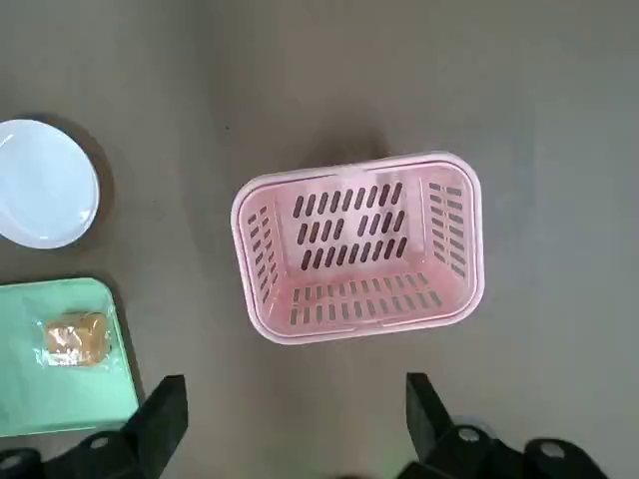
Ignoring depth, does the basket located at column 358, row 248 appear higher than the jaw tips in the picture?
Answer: yes
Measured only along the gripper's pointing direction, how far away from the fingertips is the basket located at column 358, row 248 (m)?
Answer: 0.434
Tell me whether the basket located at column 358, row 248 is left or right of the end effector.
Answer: right
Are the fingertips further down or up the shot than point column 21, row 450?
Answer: up
